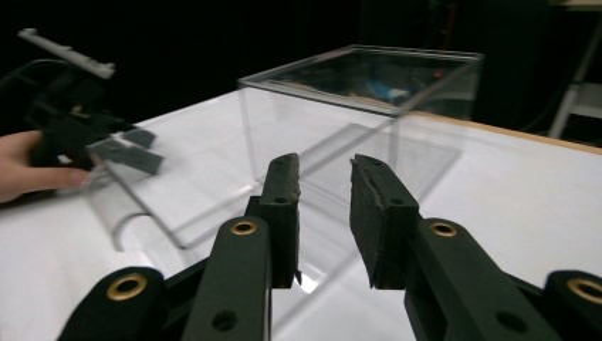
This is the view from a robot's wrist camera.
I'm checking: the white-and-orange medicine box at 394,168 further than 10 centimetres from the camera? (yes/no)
White-and-orange medicine box not found.
How far does the camera sit from the point at 480,269? A rough figure will do. Spell it out.
Six centimetres.
Where in the image can you see the box?
355,121
